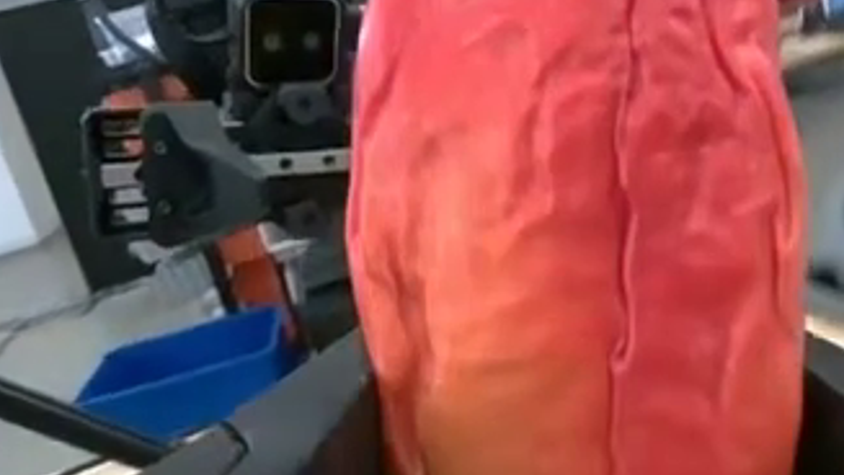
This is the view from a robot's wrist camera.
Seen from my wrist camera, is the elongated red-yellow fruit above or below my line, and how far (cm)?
up by 3.2
